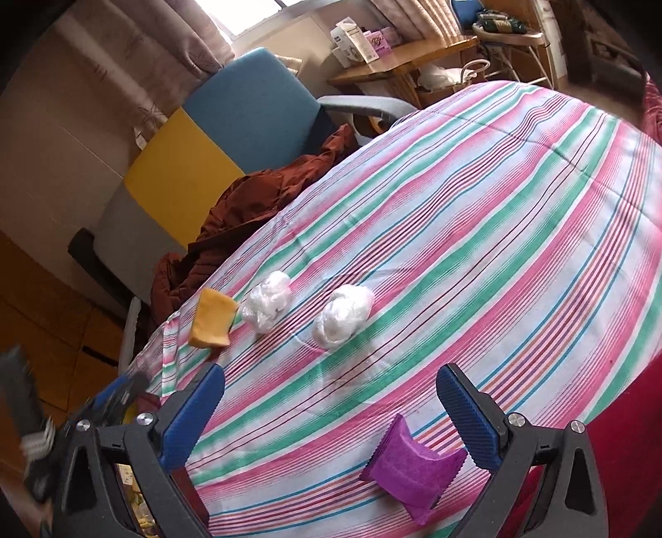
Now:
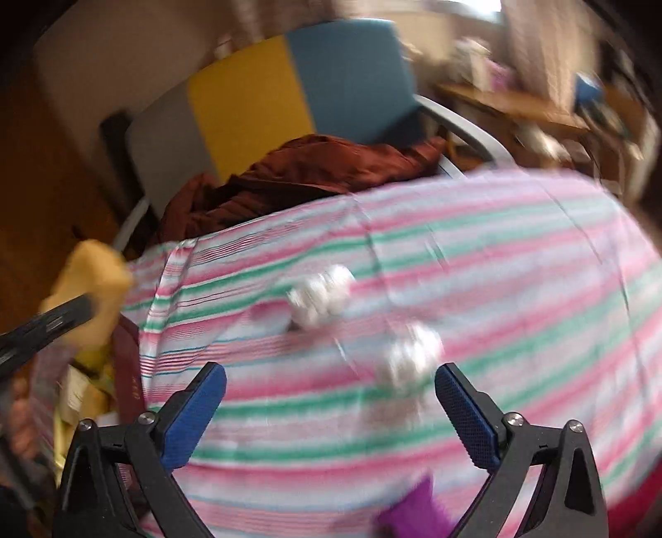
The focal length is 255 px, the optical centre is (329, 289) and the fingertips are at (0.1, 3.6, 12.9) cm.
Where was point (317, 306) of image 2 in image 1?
[263, 310]
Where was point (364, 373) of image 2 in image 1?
[318, 346]
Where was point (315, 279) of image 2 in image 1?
[254, 291]
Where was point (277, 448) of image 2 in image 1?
[271, 440]
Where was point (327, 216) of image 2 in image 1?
[263, 240]
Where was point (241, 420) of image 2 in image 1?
[241, 428]
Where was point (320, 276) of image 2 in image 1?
[258, 287]
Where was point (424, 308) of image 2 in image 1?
[352, 269]
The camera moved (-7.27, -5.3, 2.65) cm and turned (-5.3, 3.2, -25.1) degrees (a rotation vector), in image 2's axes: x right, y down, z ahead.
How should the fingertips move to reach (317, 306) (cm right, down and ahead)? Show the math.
Same point in image 1: (263, 310)
Lens distortion: small
Corrected for the turn = (263, 310) rotated by (5.3, -3.2, 25.1) degrees = (250, 254)
Parallax in x = 250 - 317 = -67 px
Pixels from centre = 250 - 329 = -79 px
Depth = (focal length * move right - pixels from centre * move ahead) / parallax = (255 * (-7.27) - (-79) * 2.65) / (-67) = (-1853.85 - (-209.35)) / (-67) = -1644.5 / (-67) = 24.5 cm
Right of the camera = (x - centre x) * depth / focal length = (317 - 329) * 24.5 / 255 = -1.2 cm
Down from the camera = (y - centre y) * depth / focal length = (306 - 289) * 24.5 / 255 = 1.6 cm
From the fingertips = (right, down, depth) - fingertips = (-1.2, 1.6, 24.5) - (0.1, 3.6, 12.9) = (-1.3, -2.0, 11.6) cm
Between the fingers? no
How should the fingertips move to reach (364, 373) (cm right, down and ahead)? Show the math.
Same point in image 1: (318, 346)
Lens distortion: small
Corrected for the turn = (318, 346) rotated by (5.3, -3.2, 25.1) degrees = (286, 310)
Parallax in x = 286 - 364 = -78 px
Pixels from centre = 286 - 329 = -43 px
Depth = (focal length * move right - pixels from centre * move ahead) / parallax = (255 * (-7.27) - (-43) * 2.65) / (-78) = (-1853.85 - (-113.95)) / (-78) = -1739.9 / (-78) = 22.3 cm
Right of the camera: about 3.2 cm
Down from the camera: about 7.7 cm
From the fingertips = (right, down, depth) - fingertips = (3.2, 7.7, 22.3) - (0.1, 3.6, 12.9) = (3.1, 4.1, 9.4) cm
Between the fingers? no
